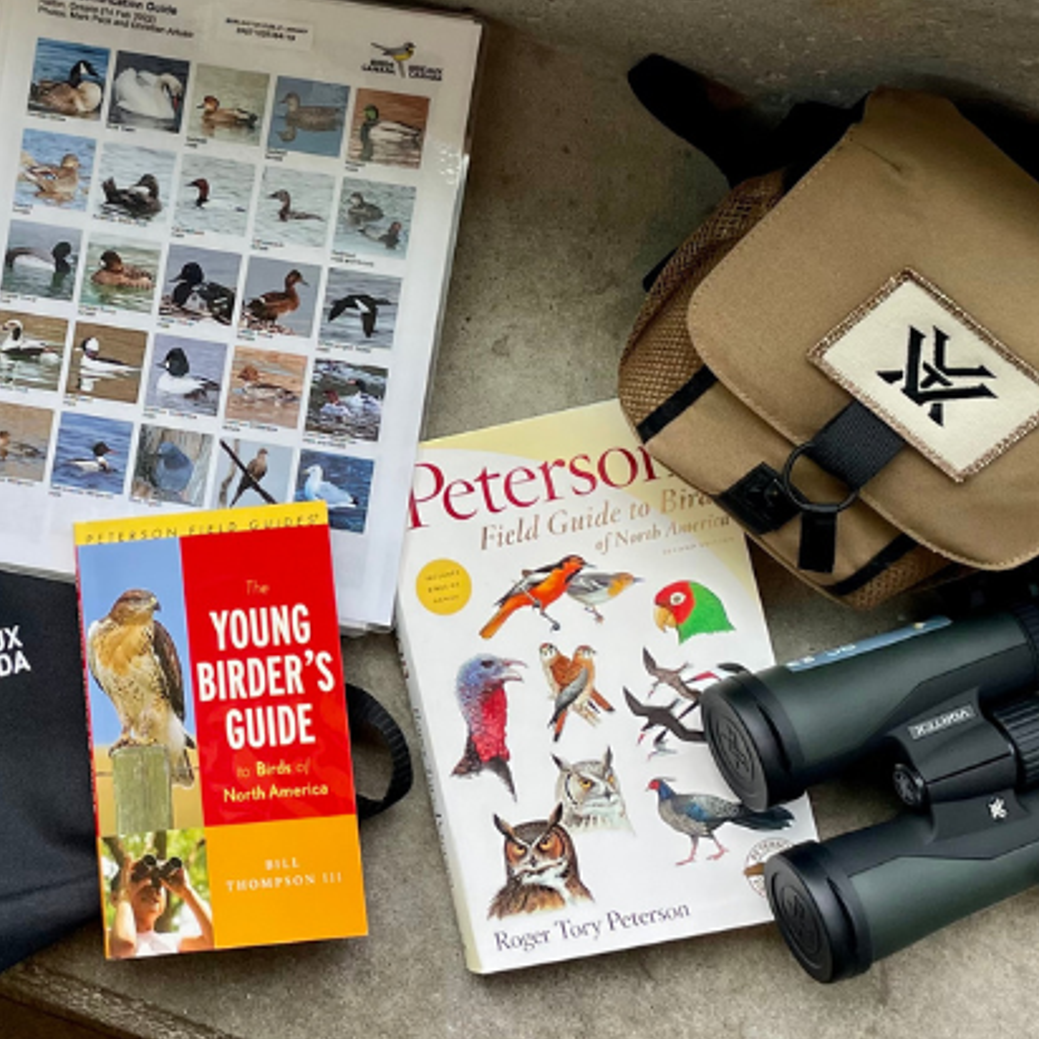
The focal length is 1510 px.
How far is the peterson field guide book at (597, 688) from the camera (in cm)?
99.0
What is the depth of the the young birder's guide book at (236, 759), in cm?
96.3
